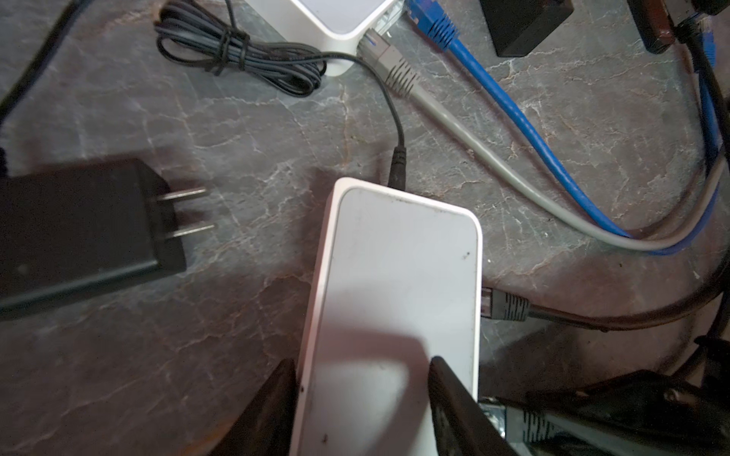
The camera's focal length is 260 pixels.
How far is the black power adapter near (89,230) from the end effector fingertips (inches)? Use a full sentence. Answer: The gap from the gripper tips to the black power adapter near (89,230) is around 3.7 in.
